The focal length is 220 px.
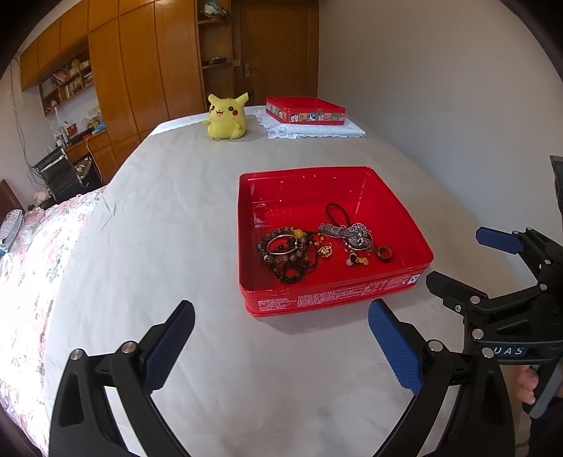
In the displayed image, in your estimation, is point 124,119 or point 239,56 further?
point 239,56

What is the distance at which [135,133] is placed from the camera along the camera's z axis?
5.340 feet

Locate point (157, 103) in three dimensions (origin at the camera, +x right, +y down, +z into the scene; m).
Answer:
(-1.173, -1.284, 1.498)

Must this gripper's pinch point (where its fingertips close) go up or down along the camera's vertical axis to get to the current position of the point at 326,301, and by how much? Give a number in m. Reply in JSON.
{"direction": "down", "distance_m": 0.039}

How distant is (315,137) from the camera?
64.3 centimetres

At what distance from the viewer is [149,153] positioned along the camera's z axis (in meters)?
0.621

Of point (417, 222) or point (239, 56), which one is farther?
point (239, 56)

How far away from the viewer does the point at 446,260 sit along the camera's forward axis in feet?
1.008

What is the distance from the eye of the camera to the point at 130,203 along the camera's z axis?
16.59 inches

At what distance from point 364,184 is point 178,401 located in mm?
467

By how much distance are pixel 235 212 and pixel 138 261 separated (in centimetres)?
19.8

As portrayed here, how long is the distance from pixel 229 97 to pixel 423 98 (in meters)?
1.864

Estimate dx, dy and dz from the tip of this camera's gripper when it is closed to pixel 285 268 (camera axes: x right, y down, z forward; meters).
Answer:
(0.007, 0.007, 0.174)

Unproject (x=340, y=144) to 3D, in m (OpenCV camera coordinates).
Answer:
(0.186, -0.300, 0.617)

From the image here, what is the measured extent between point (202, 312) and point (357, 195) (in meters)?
0.356

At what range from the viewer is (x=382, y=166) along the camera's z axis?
0.528 m

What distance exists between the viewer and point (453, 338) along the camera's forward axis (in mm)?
212

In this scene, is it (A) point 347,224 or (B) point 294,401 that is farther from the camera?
(A) point 347,224

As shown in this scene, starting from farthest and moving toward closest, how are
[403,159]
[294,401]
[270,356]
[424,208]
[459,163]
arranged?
[459,163] → [403,159] → [424,208] → [270,356] → [294,401]

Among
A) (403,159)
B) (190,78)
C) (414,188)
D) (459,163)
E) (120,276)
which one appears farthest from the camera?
(190,78)

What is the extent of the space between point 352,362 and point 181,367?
0.665 ft

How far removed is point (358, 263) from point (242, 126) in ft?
1.809

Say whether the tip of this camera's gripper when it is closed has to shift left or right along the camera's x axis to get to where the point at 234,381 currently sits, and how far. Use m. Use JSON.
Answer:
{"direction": "left", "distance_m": 0.052}

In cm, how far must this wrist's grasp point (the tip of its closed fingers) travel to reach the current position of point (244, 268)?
13.2

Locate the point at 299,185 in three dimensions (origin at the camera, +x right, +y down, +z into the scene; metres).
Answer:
(0.034, -0.099, 0.390)

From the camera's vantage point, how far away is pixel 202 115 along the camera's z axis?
92.1cm

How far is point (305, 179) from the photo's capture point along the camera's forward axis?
38.2 centimetres
